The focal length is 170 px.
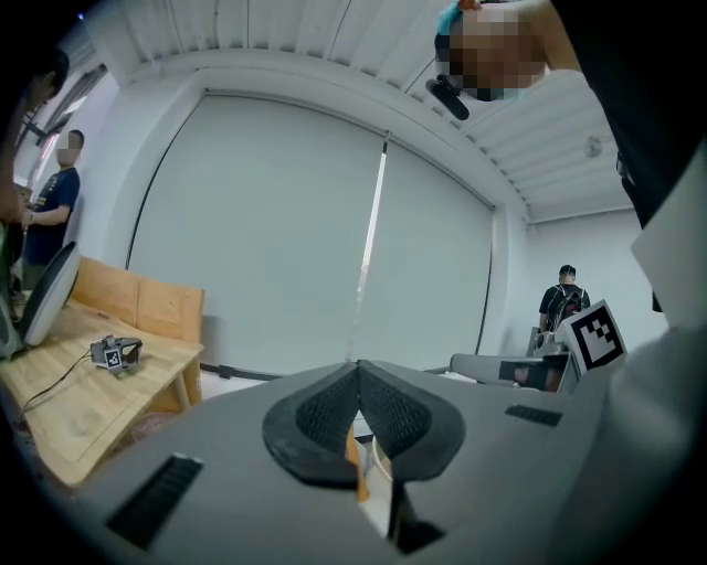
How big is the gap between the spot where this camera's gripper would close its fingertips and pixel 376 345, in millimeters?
1179

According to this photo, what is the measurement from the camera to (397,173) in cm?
125.1

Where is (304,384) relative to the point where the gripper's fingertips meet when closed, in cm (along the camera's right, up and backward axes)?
(-3.4, -0.1, 3.2)

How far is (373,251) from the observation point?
3.859 ft

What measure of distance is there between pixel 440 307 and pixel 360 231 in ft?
3.279

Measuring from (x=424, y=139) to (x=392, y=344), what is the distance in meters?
1.897

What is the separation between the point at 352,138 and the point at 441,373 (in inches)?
93.32

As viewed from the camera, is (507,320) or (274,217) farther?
(507,320)

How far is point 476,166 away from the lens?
139.8 cm

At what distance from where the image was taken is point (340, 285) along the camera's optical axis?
1.090m

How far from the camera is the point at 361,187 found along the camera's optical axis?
3.724 ft

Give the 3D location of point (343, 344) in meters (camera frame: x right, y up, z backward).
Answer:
(-0.077, -0.438, -1.104)

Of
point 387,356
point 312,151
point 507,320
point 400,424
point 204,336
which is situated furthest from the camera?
point 507,320

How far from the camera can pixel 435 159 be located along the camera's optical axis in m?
1.422

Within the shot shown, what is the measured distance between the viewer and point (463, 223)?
1.567 meters

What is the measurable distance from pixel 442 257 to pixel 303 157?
4.629ft

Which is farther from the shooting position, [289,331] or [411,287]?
[411,287]

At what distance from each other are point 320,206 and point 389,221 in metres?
0.524

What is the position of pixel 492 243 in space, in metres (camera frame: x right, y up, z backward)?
(1.827, 0.507, -1.815)

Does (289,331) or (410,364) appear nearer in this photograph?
(289,331)

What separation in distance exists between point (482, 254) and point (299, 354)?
2.169 metres

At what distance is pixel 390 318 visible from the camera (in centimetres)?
123.5

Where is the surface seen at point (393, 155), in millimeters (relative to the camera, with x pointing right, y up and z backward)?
(347, 1115, -1240)

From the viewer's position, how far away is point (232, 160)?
807mm

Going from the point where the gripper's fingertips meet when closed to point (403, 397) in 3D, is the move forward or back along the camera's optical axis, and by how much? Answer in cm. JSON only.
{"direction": "back", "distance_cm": 4.3}

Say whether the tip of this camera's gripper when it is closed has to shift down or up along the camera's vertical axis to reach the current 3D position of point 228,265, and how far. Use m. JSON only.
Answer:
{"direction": "up", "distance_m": 0.148}

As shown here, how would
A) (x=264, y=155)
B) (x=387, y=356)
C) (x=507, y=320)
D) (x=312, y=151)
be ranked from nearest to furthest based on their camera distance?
(x=264, y=155) < (x=312, y=151) < (x=387, y=356) < (x=507, y=320)
